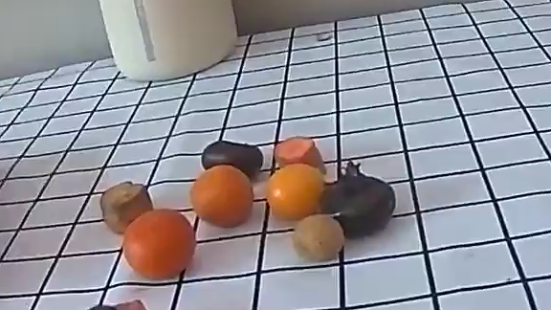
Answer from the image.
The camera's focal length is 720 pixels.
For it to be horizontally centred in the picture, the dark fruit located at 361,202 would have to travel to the left.
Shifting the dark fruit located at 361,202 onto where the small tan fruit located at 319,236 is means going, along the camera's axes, 2.3 cm to the left, 1.7 cm down and 1.9 cm back.
